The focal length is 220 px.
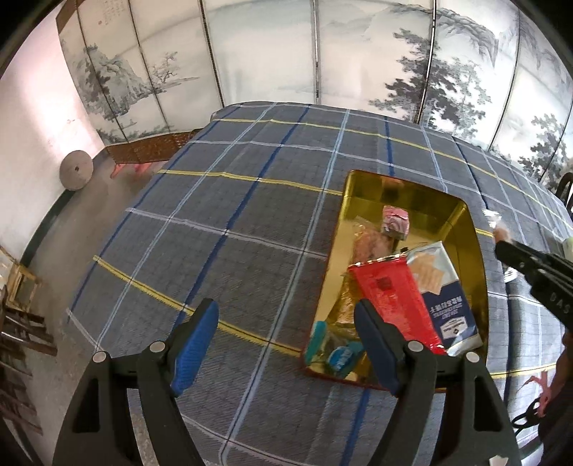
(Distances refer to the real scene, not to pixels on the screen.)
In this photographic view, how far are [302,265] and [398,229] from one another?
115 millimetres

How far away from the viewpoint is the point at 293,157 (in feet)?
1.198

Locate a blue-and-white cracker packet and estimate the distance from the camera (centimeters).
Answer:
[444,294], 16.4 centimeters

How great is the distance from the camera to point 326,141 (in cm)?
39.3

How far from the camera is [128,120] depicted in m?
1.142

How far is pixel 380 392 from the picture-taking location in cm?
15.8

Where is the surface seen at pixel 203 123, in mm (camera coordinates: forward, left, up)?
(1119, 494, 722)

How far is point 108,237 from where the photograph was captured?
29.4 centimetres

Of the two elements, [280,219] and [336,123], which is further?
[336,123]

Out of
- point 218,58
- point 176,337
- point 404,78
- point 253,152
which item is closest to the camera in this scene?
point 176,337

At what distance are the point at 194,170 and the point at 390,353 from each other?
1.344 feet

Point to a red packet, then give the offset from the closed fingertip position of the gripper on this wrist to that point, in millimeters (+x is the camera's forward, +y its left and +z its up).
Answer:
[390,298], offset (33, -87, -10)

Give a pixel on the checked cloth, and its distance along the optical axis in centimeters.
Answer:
[229, 222], 28.8 centimeters

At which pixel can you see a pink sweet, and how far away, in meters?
(396, 220), 0.220 meters

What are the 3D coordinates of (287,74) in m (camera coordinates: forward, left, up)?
(0.810, -0.010, 0.789)

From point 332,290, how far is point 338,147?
0.933 ft

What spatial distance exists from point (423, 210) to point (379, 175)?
88 millimetres

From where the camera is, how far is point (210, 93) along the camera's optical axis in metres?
0.932

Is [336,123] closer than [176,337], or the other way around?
[176,337]

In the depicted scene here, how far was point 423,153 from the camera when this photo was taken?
0.370 meters

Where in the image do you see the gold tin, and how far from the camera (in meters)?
(362, 201), 0.288 meters

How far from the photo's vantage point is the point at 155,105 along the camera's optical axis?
1.034 meters
